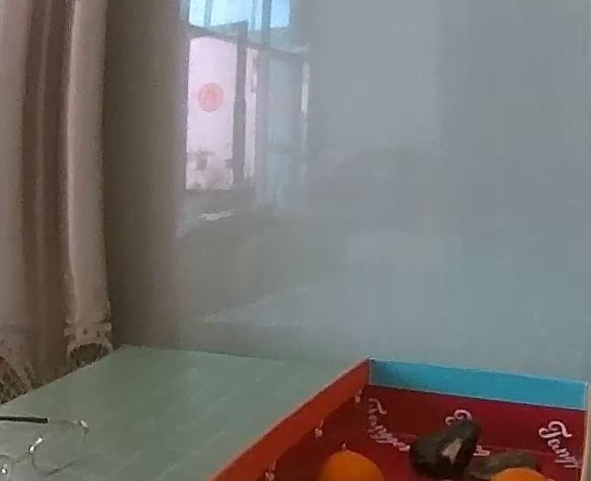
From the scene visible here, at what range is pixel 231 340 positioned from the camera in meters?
0.78

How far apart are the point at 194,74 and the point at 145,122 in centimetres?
8.7

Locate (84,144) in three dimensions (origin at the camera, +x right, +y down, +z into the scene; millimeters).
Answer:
(-249, -118, 769)

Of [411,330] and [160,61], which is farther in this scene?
[160,61]

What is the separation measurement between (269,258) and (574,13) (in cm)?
40.7

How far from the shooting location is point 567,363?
611mm

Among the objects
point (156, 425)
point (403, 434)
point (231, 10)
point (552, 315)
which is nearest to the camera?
point (403, 434)

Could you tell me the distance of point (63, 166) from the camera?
774 mm

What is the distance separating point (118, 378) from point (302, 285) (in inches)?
8.62

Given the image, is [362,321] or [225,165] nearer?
[362,321]

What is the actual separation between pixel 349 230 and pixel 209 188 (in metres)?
0.18

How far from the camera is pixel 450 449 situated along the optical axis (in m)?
0.40

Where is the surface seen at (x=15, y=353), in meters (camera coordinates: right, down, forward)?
(-0.330, 0.114, 0.739)

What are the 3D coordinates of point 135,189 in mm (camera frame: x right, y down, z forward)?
(-198, -67, 825)

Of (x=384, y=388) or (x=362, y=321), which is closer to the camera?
(x=384, y=388)

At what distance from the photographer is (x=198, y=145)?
0.78m

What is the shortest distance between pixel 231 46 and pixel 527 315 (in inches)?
17.34

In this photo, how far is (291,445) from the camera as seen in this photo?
0.38 meters

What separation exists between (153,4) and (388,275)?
0.45m

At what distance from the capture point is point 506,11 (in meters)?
0.62

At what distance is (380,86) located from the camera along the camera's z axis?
68.3 cm

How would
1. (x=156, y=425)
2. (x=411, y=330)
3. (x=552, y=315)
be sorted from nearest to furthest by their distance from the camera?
(x=156, y=425), (x=552, y=315), (x=411, y=330)

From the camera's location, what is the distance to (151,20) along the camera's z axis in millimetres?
807
